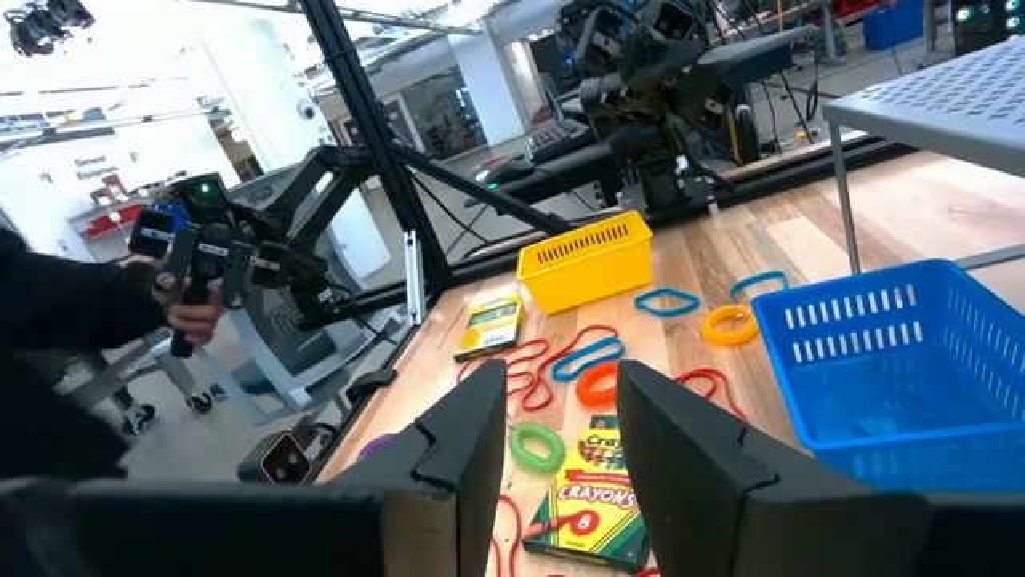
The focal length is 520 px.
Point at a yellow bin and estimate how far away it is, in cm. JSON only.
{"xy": [588, 263], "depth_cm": 55.7}
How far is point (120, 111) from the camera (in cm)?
405.2
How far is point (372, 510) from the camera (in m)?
0.04
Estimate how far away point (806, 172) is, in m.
0.67
